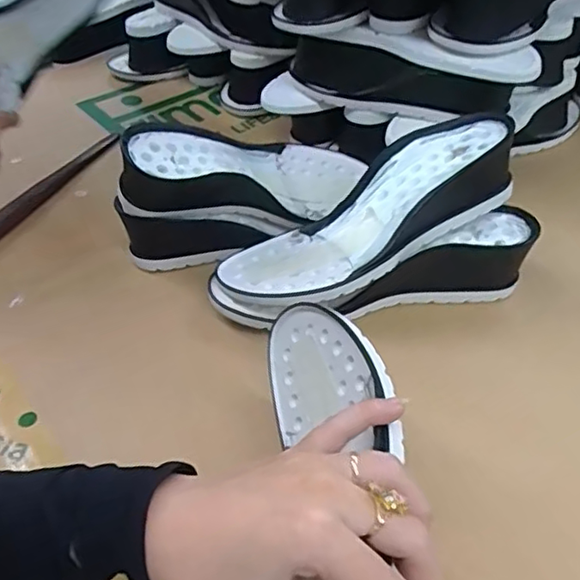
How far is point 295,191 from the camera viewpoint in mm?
550

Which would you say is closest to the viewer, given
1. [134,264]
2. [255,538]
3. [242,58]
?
[255,538]

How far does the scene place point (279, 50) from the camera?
2.242 feet

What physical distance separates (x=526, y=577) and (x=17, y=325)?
39.1cm

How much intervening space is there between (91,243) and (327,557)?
1.282 ft

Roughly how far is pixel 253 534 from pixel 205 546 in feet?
0.066

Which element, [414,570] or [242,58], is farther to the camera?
[242,58]

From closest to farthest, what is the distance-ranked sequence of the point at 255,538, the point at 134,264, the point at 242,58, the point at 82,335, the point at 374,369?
1. the point at 255,538
2. the point at 374,369
3. the point at 82,335
4. the point at 134,264
5. the point at 242,58

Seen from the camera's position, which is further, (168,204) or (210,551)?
(168,204)

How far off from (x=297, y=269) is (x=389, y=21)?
0.269 m

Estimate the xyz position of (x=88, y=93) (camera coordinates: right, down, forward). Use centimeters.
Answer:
(-26.5, -25.9, 77.0)

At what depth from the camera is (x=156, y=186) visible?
45.0 cm

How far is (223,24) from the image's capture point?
0.700m

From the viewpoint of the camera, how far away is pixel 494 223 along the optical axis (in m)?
0.480

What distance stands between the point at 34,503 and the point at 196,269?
0.873 feet

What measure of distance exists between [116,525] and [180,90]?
64.6cm

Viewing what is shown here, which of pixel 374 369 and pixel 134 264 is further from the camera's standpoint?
pixel 134 264

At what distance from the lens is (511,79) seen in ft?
1.659

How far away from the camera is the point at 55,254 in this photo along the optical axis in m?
0.539

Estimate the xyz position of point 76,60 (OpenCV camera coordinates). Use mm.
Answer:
(-318, -343, 872)

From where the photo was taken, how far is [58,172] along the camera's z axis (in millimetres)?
627

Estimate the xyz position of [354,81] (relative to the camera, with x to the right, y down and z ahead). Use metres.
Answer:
(0.065, -0.211, 0.608)

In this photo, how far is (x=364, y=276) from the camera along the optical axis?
43.6 centimetres
